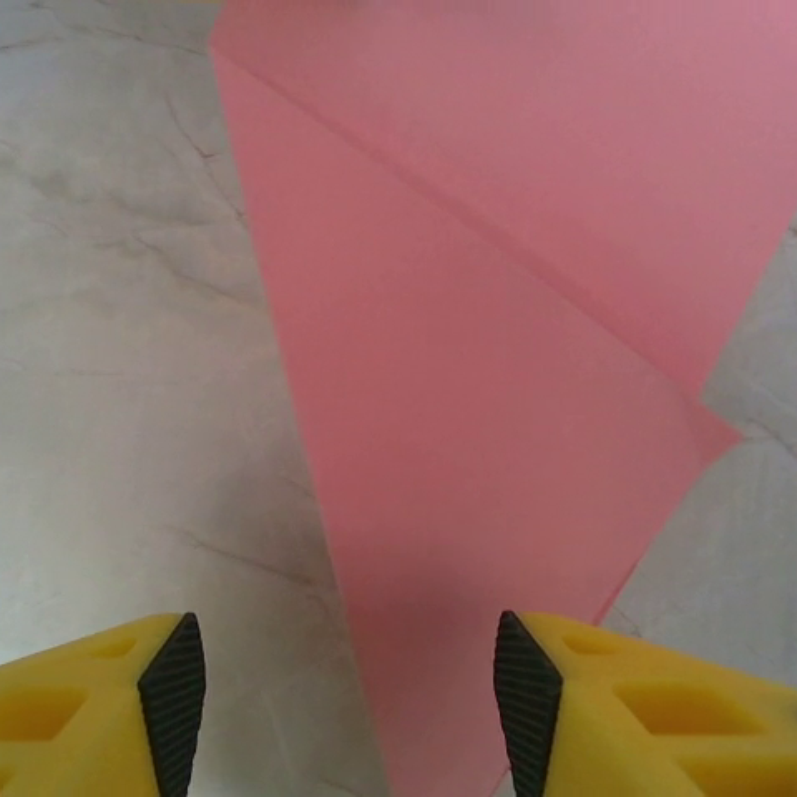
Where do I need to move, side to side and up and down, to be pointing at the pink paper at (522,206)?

1.5 inches right, then 1.9 inches up.

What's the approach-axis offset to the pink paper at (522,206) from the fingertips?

About 3.0 inches.

